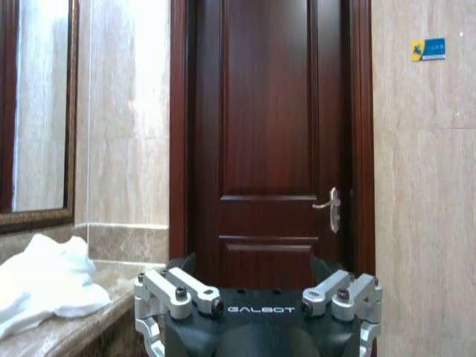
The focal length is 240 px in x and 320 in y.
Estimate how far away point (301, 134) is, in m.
1.072
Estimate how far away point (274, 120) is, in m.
1.089
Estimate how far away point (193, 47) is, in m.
1.094
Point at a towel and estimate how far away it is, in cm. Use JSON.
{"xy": [44, 287], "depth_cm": 57.9}
